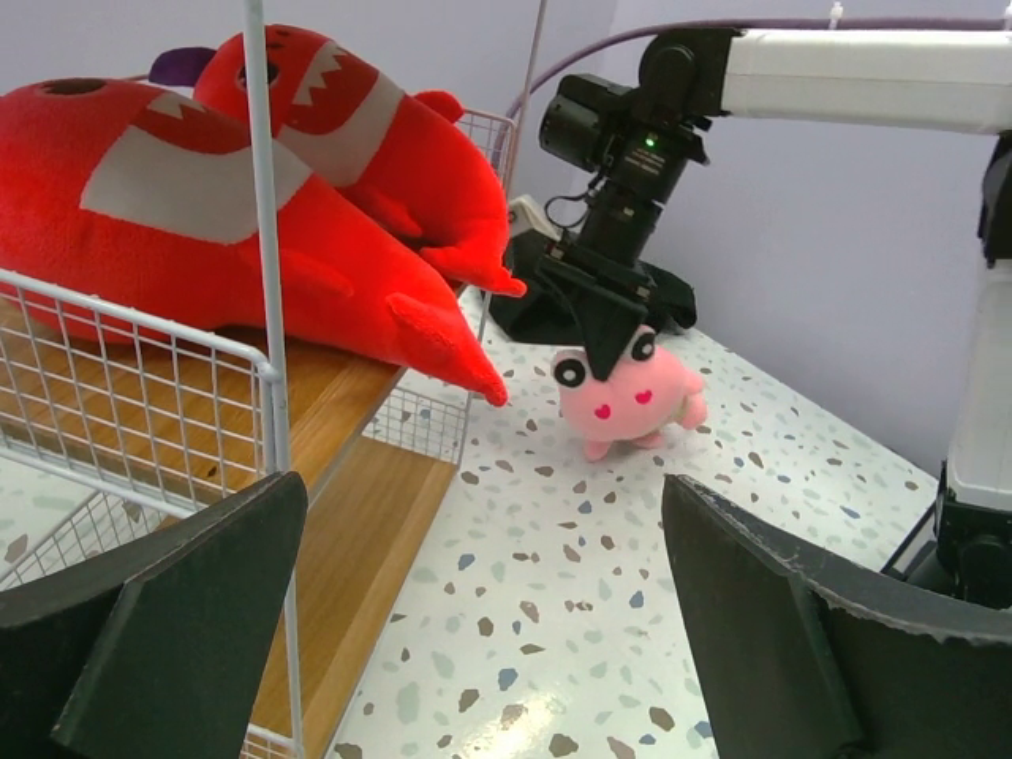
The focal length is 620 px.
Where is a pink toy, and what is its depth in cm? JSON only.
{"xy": [649, 394], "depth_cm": 57.7}
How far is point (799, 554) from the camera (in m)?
0.093
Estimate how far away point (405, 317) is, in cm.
22.5
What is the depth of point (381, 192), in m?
0.349
